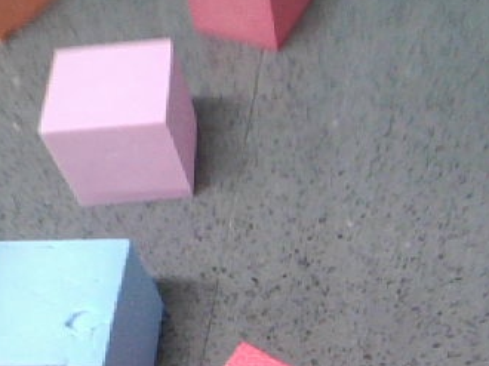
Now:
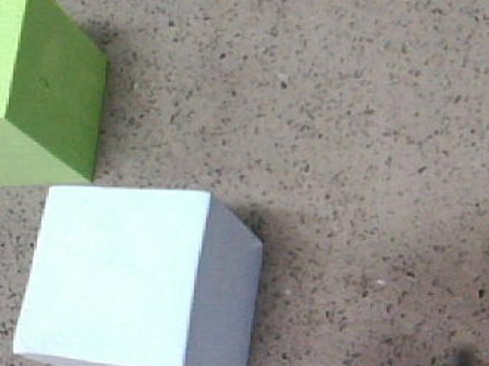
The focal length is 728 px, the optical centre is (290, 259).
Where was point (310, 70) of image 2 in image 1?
out of view
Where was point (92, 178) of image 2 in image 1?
out of view
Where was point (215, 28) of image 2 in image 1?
out of view
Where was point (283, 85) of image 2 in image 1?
out of view
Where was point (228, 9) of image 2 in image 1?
out of view
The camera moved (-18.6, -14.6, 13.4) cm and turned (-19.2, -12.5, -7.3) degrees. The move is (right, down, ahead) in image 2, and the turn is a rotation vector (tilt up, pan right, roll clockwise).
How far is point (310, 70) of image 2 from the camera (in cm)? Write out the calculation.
Match in image 1: out of view, so can't triangulate
Depth by eye ≈ 30.4 cm
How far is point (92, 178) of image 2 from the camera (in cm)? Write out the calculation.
Match in image 1: out of view, so can't triangulate
Depth by eye ≈ 31.3 cm
